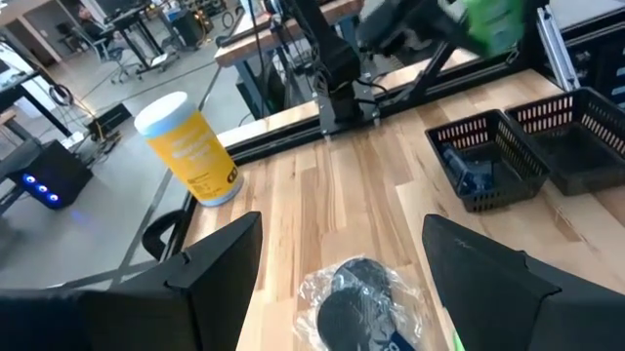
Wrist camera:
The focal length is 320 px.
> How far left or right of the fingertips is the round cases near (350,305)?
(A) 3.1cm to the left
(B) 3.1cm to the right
(B)
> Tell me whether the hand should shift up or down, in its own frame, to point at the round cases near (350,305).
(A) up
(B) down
(B)
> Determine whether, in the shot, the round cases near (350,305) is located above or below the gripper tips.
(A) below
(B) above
(A)
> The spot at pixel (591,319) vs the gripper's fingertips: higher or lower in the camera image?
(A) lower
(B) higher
(A)
